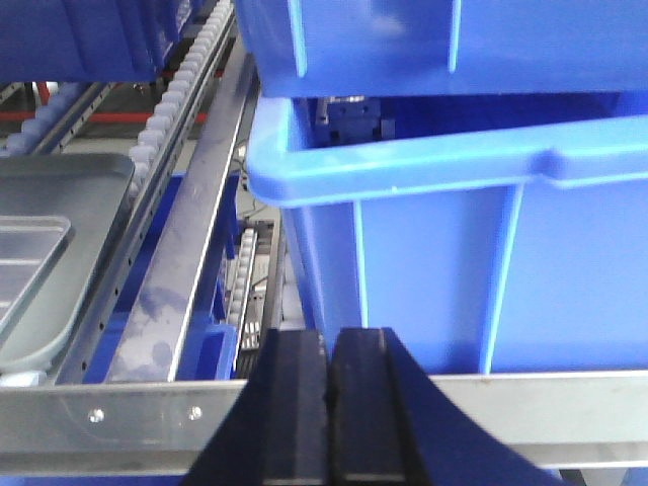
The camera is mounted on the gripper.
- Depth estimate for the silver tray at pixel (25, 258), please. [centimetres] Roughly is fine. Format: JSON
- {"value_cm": 37}
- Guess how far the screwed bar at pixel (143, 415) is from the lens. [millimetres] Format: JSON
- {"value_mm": 283}
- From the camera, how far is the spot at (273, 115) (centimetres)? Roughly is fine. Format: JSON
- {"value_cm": 24}
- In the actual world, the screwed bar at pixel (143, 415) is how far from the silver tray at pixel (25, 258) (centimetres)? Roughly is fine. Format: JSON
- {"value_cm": 17}
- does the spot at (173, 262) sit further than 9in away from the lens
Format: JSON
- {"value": true}
